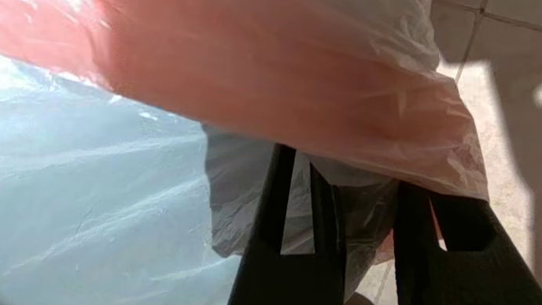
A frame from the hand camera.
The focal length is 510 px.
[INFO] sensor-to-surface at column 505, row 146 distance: 0.38 metres
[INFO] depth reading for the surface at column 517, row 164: 0.38 metres
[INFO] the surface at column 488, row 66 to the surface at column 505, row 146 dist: 0.07 metres
